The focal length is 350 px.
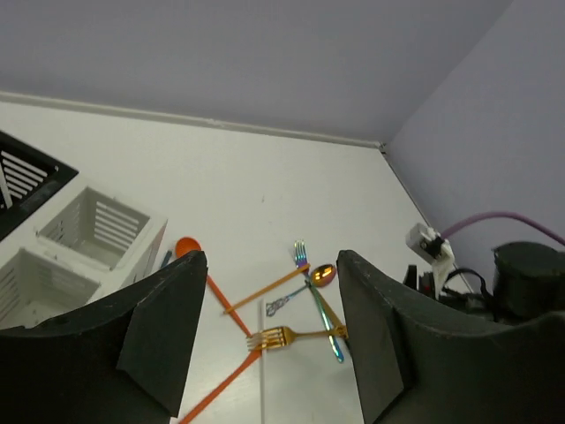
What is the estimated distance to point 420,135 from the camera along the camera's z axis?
0.96 m

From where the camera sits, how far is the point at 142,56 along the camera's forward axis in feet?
1.95

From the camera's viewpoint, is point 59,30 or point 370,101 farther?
point 370,101

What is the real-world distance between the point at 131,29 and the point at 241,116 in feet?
0.93

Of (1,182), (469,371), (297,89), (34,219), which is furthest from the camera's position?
(297,89)

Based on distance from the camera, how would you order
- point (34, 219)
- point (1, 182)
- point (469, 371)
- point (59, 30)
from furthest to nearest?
point (59, 30), point (1, 182), point (34, 219), point (469, 371)

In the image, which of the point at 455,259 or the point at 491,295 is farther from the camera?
the point at 455,259

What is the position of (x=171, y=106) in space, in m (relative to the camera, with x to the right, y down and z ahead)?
(-0.230, -0.225, 0.699)

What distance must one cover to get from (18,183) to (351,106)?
2.376ft

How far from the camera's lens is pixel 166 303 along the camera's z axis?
103 millimetres

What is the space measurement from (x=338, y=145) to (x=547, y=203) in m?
0.48

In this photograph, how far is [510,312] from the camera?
0.34m

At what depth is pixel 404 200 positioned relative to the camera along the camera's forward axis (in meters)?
0.89

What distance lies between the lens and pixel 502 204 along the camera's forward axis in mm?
785

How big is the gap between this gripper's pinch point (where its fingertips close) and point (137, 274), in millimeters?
273

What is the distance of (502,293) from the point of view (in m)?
0.34

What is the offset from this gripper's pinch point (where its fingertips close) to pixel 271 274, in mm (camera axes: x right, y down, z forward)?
(-16, 77, 414)

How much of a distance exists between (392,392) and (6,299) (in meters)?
0.38

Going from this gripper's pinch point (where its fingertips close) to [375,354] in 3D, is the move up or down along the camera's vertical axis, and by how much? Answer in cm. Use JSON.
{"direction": "down", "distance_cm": 2.1}

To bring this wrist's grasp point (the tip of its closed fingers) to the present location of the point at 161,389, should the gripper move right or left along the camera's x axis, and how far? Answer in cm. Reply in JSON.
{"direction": "left", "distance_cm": 3.0}

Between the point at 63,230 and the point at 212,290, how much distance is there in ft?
0.69

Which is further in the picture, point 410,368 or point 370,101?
point 370,101

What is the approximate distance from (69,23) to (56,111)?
139 mm

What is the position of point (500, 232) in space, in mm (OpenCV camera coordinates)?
(496, 36, 790)

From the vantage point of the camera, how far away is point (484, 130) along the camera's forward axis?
817 mm

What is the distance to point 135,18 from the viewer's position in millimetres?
539

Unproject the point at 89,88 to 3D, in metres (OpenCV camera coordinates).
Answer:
(-0.348, -0.228, 0.609)
